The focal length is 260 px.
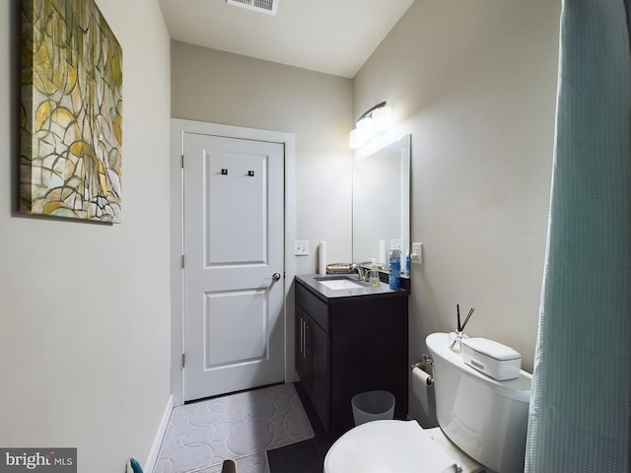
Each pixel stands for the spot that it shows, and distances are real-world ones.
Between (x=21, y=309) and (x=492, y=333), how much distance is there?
1493 millimetres

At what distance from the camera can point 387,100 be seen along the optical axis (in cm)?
179

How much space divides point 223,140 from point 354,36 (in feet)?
3.92

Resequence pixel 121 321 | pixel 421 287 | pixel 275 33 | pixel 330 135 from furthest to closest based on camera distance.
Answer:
pixel 330 135
pixel 275 33
pixel 421 287
pixel 121 321

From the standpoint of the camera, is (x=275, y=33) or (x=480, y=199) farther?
(x=275, y=33)

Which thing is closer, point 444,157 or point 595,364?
point 595,364

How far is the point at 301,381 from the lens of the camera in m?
2.06

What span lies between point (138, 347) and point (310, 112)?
2007 mm

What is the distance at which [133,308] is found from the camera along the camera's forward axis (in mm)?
1125

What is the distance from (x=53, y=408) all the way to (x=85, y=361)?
0.14 metres

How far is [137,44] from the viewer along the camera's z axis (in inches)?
47.3

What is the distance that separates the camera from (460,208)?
1.24m

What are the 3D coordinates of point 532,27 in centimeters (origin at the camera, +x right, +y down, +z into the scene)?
(78, -75, 92)

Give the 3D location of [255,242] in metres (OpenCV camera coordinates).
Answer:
(-0.47, 0.05, 2.02)

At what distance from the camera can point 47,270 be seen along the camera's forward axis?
0.63m

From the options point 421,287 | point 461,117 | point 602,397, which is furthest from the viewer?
point 421,287

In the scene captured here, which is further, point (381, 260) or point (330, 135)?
point (330, 135)

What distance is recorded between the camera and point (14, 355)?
0.53 m

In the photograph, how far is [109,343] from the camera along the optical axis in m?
0.90

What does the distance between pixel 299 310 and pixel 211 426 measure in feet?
2.97

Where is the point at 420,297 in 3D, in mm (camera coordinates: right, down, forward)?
(608, 351, 1486)

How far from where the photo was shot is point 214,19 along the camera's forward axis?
167 centimetres

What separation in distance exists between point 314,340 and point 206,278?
909 mm
